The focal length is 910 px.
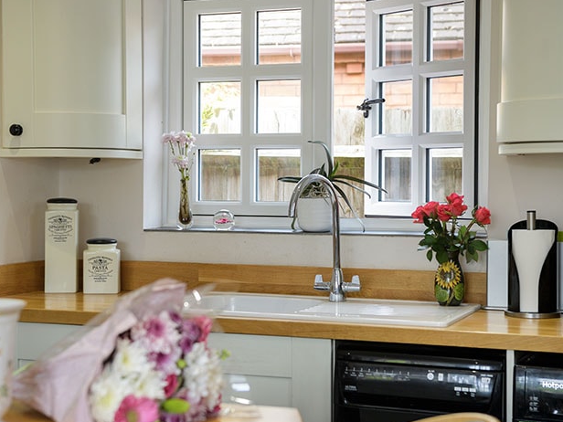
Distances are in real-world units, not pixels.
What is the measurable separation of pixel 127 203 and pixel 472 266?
133 centimetres

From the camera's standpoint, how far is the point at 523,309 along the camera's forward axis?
2.84 m

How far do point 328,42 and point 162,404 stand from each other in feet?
7.46

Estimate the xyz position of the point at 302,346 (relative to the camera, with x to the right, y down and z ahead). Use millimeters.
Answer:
(63, 399, 2668)

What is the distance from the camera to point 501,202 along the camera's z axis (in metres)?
3.04

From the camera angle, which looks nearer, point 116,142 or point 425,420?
point 425,420

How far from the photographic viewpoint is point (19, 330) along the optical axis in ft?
9.77

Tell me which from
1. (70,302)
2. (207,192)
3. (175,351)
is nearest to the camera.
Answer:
(175,351)

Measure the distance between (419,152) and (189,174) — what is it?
0.92 meters

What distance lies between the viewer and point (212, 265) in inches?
133

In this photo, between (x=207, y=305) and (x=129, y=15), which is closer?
(x=207, y=305)

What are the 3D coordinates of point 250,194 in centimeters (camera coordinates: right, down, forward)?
(-12, -7, 364)

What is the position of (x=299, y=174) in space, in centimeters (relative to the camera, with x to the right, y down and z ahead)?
(7, -14, 357)

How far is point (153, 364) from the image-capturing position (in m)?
1.44

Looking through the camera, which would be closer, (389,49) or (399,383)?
(399,383)

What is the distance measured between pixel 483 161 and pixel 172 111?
1.26 meters

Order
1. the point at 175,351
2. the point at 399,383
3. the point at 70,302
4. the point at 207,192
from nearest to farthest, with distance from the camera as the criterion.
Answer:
the point at 175,351, the point at 399,383, the point at 70,302, the point at 207,192

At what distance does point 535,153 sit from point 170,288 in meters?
1.75

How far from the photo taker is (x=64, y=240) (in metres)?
3.39

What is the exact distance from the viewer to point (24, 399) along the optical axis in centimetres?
159

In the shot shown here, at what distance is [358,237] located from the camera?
127 inches

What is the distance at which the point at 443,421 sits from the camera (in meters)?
1.66

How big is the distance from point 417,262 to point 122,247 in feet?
3.77
